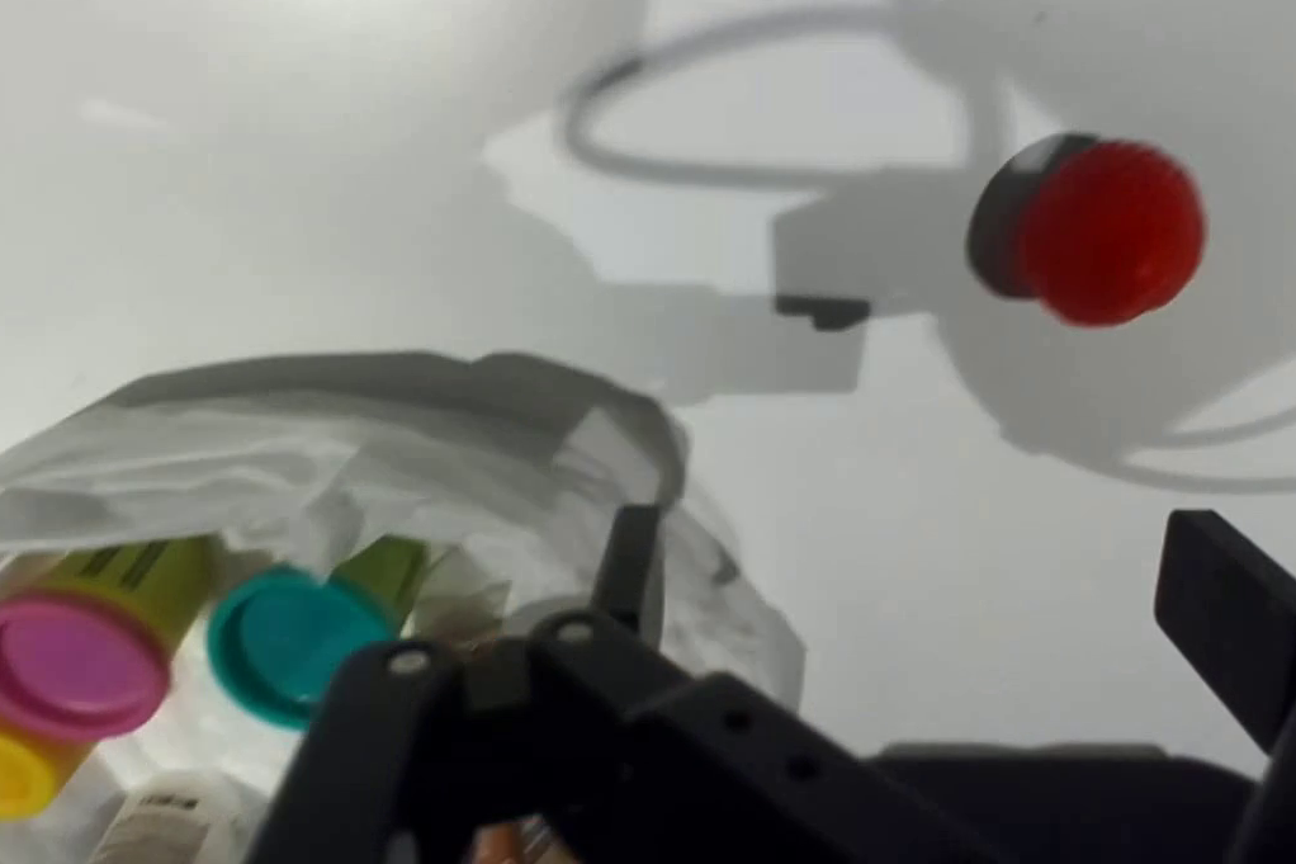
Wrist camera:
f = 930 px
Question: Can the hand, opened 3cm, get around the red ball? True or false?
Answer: false

